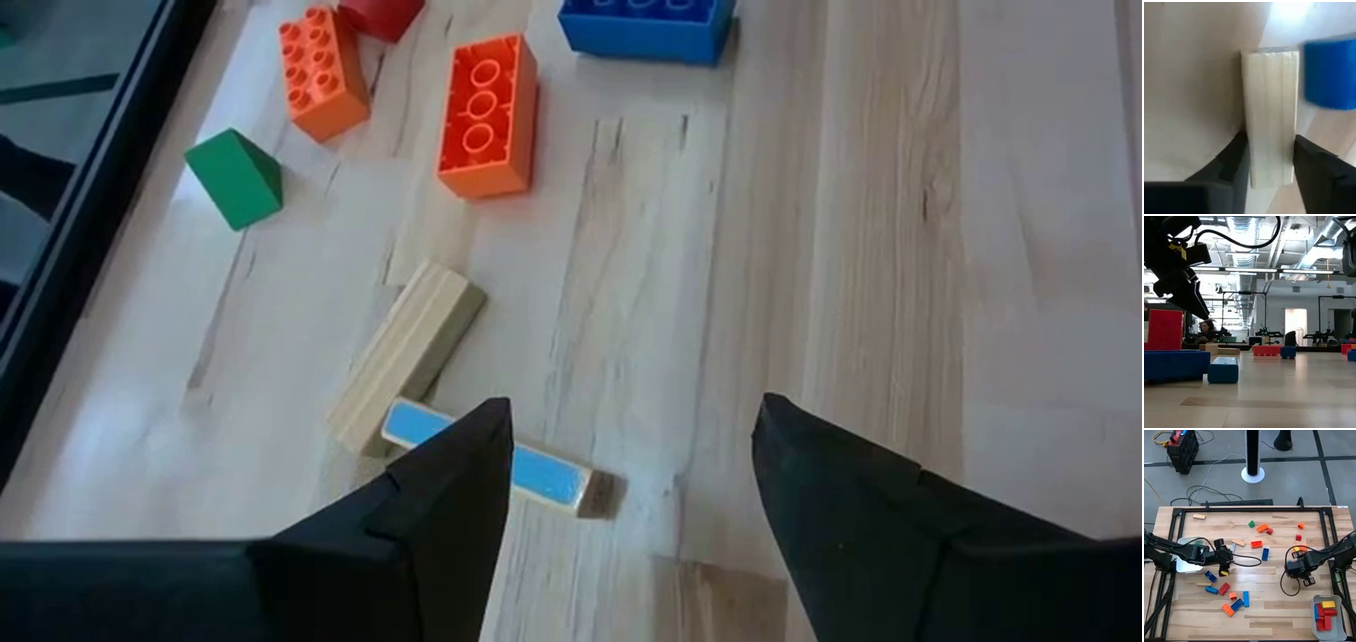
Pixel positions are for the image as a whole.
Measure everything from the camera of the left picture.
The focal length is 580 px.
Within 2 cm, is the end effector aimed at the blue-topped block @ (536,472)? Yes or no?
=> No
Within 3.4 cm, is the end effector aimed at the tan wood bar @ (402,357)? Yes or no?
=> No
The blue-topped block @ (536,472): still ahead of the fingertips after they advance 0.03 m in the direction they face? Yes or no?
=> Yes
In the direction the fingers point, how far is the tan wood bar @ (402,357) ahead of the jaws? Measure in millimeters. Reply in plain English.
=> Counting only the direction the gripper points, the tan wood bar @ (402,357) is ahead of the jaw tips by 100 mm.
